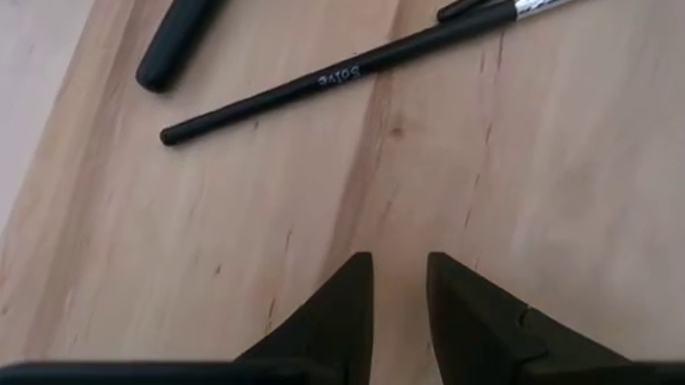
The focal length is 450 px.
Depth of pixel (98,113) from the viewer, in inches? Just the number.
5.2
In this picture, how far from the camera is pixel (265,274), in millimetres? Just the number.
120
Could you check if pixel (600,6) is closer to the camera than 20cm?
Yes.
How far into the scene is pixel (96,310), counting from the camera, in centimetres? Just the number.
12.3
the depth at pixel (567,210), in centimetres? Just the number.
11.4
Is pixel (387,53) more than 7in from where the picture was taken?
No.
